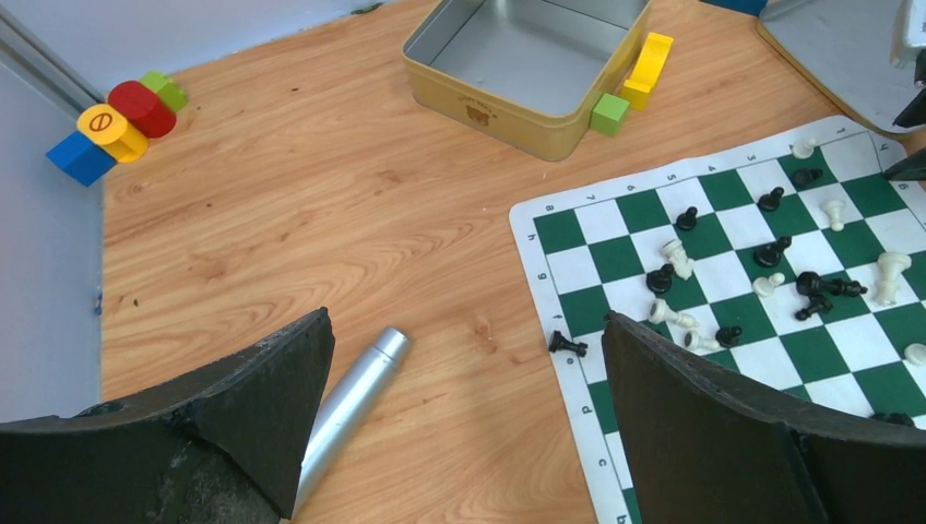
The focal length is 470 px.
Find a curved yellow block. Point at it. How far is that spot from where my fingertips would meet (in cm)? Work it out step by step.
Where the fingertips would meet: at (466, 321), depth ≈ 14.9 cm
Curved yellow block: at (104, 126), depth ≈ 47.3 cm
Ahead = object depth - fingertip depth = 47.3 - 14.9 = 32.4 cm
Right of the fingertips ≈ -37.0 cm
Down from the fingertips ≈ -16.0 cm
Distance = √(ahead² + right² + down²) = √(32.4² + (-37.0)² + (-16.0)²) = 51.7 cm
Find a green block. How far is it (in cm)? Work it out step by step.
Pixel: (608, 114)
Edges: (600, 131), (617, 97)
Span in the image = √((617 - 600)² + (131 - 97)²) = 38 px
True span ≈ 3.3 cm
Distance from the camera = focal length · true span / span in the image = 470 · 3.3 / 38 = 40.8 cm
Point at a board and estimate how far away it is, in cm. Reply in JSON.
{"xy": [593, 229], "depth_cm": 40.4}
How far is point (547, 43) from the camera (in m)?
0.496
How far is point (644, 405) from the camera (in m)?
0.114
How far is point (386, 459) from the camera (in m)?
0.348
